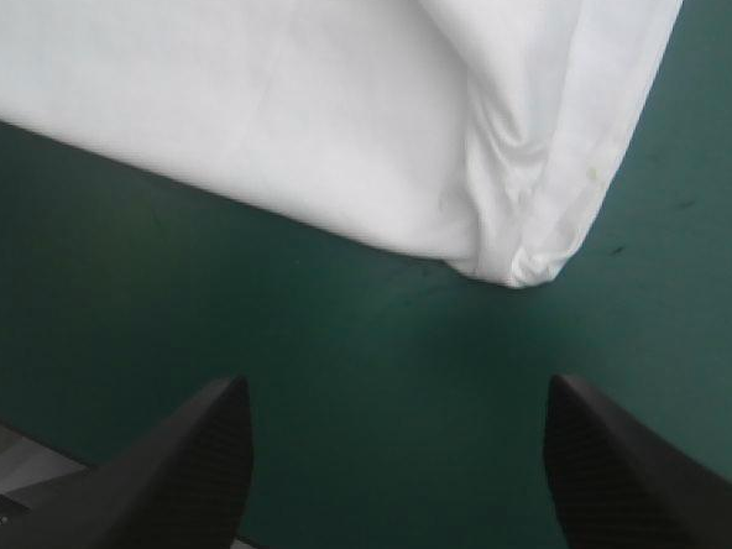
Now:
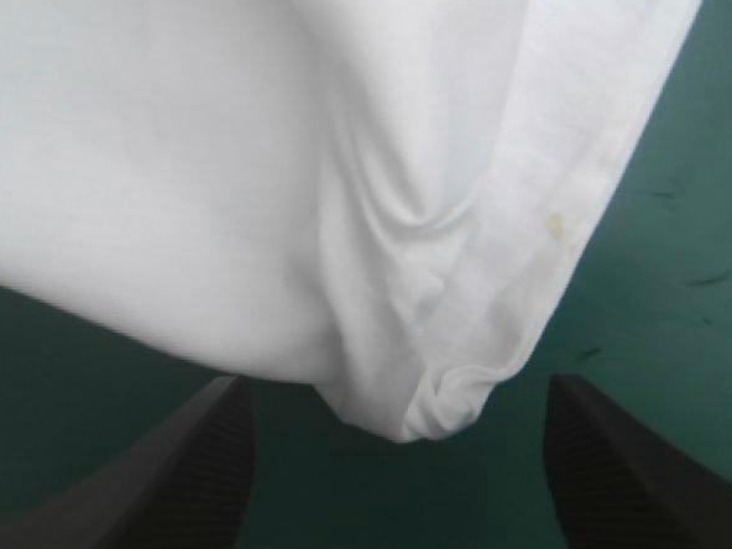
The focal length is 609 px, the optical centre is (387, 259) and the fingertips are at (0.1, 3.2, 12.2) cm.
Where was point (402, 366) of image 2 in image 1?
[511, 229]
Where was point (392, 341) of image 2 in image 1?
[506, 214]
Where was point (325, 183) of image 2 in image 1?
[469, 138]
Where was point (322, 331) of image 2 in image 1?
[467, 225]
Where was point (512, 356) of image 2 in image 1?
[571, 245]
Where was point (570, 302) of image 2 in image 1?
[602, 222]
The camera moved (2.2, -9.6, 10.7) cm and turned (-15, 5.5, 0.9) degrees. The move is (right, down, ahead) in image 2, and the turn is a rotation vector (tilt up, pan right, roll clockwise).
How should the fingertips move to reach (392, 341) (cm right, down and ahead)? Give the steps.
In image 1: (506, 214)
Lens distortion: small
Without the rotation = (506, 214) rotated by (15, -5.5, -0.9) degrees = (449, 47)
Shift in y = 47 - 341 = -294 px
Pixels from centre = 47 - 259 = -212 px
Depth = (focal length * move down - pixels from centre * move ahead) / shift = (609 * (-9.6) - (-212) * 10.7) / (-294) = (-5846.4 - (-2268.4)) / (-294) = -3578 / (-294) = 12.2 cm
Right of the camera = (x - centre x) * depth / focal length = (392 - 387) * 12.2 / 609 = 0.1 cm
Down from the camera = (y - centre y) * depth / focal length = (341 - 259) * 12.2 / 609 = 1.6 cm
Offset = (right, down, depth) - fingertips = (0.1, 1.6, 12.2) - (0.1, 3.2, 12.2) = (0.0, -1.6, 0.0) cm
Between the fingers? maybe
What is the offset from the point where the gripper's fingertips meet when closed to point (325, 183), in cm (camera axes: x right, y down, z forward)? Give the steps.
In image 1: (469, 138)
Lens distortion: small
Without the rotation = (469, 138) rotated by (15, -5.5, -0.9) degrees = (411, -40)
Shift in y = -40 - 183 = -223 px
Pixels from centre = -40 - 259 = -299 px
Depth = (focal length * move down - pixels from centre * move ahead) / shift = (609 * (-9.6) - (-299) * 10.7) / (-223) = (-5846.4 - (-3199.3)) / (-223) = -2647.1 / (-223) = 11.9 cm
Right of the camera = (x - centre x) * depth / focal length = (325 - 387) * 11.9 / 609 = -1.2 cm
Down from the camera = (y - centre y) * depth / focal length = (183 - 259) * 11.9 / 609 = -1.5 cm
Offset = (right, down, depth) - fingertips = (-1.2, -1.5, 11.9) - (0.1, 3.2, 12.2) = (-1.3, -4.7, -0.3) cm
Between the fingers? no
